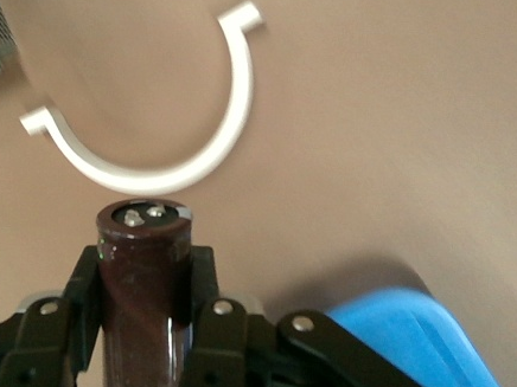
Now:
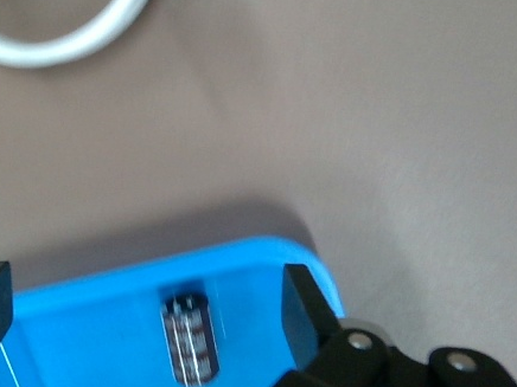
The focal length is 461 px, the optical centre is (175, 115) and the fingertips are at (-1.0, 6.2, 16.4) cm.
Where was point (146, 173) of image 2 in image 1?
[270, 255]
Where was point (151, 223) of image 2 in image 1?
[282, 295]
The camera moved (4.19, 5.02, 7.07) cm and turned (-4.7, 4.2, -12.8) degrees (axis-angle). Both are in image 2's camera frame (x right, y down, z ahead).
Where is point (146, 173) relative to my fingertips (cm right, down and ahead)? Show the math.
In image 1: (270, 255)
Lens distortion: small
Without the rotation = (270, 255) rotated by (4.7, -4.2, 12.8) degrees = (206, 227)
Parallax in x = 206 - 146 = 60 px
Pixels from centre = 206 - 175 = 31 px
Depth = (focal length * move right - pixels from centre * move ahead) / parallax = (461 * 4.19 - 31 * 7.07) / 60 = (1931.59 - 219.17) / 60 = 1712.42 / 60 = 28.5 cm
Right of the camera = (x - centre x) * depth / focal length = (146 - 175) * 28.5 / 461 = -1.8 cm
Down from the camera = (y - centre y) * depth / focal length = (173 - 115) * 28.5 / 461 = 3.6 cm
Offset = (right, down, depth) - fingertips = (-1.8, 3.6, 28.5) - (-1.0, 6.2, 16.4) = (-0.8, -2.6, 12.1) cm
Would the fingertips close on that exact spot? no
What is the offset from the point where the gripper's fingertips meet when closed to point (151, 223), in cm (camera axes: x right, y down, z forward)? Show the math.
In image 1: (282, 295)
Lens distortion: small
Without the rotation = (282, 295) rotated by (4.7, -4.2, 12.8) degrees = (208, 266)
Parallax in x = 208 - 151 = 57 px
Pixels from centre = 208 - 175 = 33 px
Depth = (focal length * move right - pixels from centre * move ahead) / parallax = (461 * 4.19 - 33 * 7.07) / 57 = (1931.59 - 233.31) / 57 = 1698.28 / 57 = 29.8 cm
Right of the camera = (x - centre x) * depth / focal length = (151 - 175) * 29.8 / 461 = -1.6 cm
Down from the camera = (y - centre y) * depth / focal length = (223 - 115) * 29.8 / 461 = 7.0 cm
Offset = (right, down, depth) - fingertips = (-1.6, 7.0, 29.8) - (-1.0, 6.2, 16.4) = (-0.6, 0.8, 13.4) cm
Would the fingertips close on that exact spot? no
